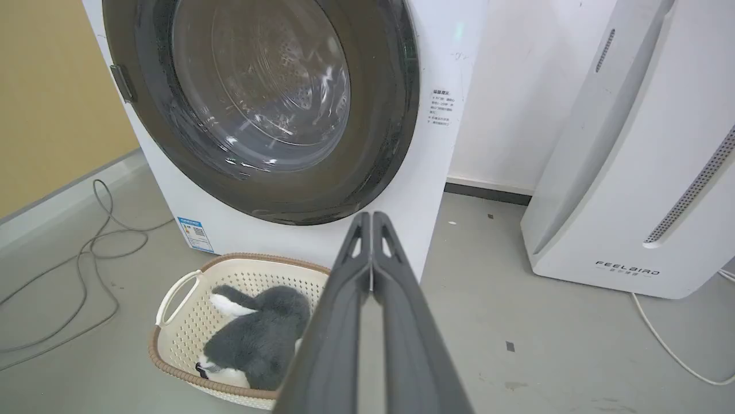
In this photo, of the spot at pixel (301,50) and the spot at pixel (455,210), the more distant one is the spot at pixel (455,210).
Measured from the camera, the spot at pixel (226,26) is 16.8in away.
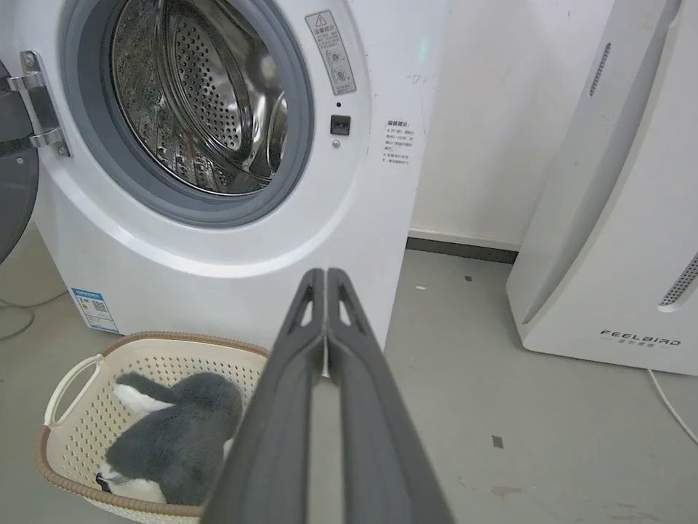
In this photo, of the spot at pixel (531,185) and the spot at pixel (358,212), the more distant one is the spot at pixel (531,185).
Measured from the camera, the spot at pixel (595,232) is 23.4in away.
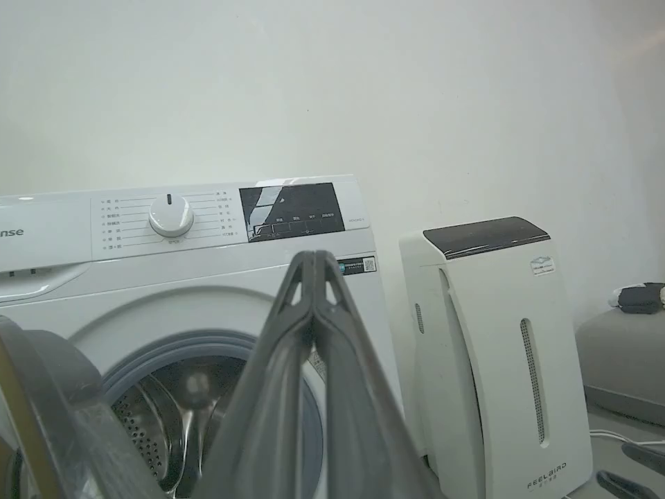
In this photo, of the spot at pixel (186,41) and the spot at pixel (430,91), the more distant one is the spot at pixel (430,91).
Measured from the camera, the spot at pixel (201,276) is 17.4in away.
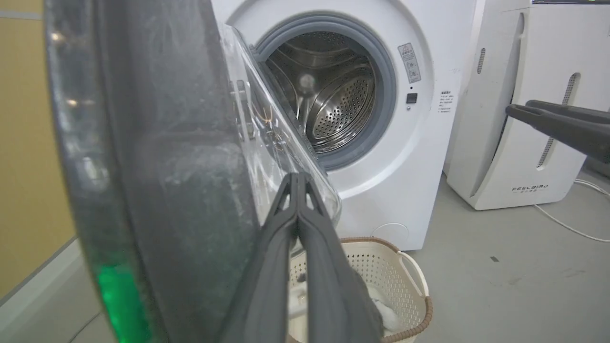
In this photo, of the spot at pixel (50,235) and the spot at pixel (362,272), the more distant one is the spot at pixel (50,235).
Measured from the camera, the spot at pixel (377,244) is 22.7in away.
